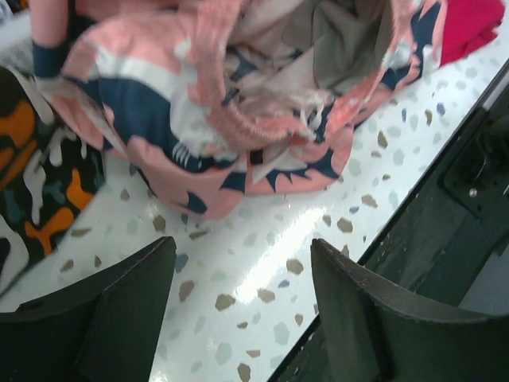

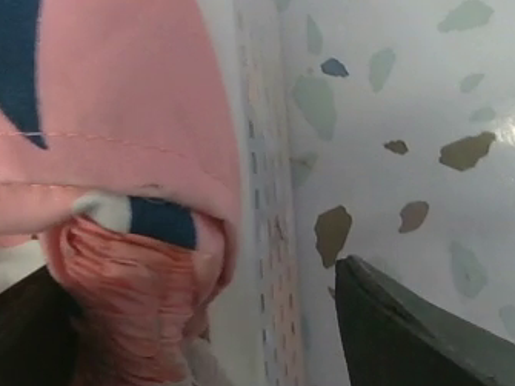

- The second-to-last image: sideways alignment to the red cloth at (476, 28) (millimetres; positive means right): +286
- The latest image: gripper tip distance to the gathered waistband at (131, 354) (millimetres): 38
